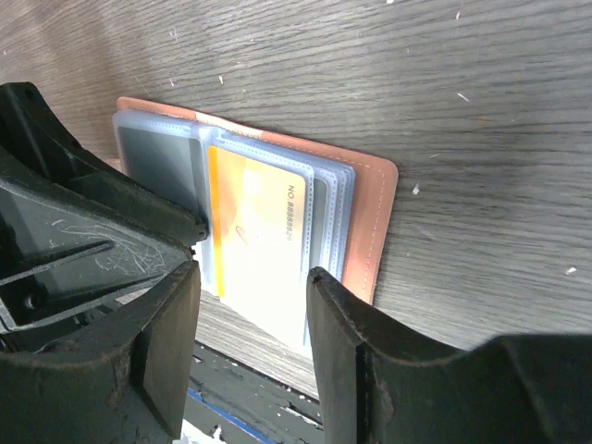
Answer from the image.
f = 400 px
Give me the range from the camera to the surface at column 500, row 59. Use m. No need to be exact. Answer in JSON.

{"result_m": 0.11}

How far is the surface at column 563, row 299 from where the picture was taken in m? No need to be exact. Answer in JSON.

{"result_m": 0.13}

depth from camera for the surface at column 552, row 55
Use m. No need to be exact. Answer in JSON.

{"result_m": 0.11}

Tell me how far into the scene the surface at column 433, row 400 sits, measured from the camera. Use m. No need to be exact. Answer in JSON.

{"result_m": 0.05}

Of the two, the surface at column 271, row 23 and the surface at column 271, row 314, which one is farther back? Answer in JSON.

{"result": "surface at column 271, row 314"}

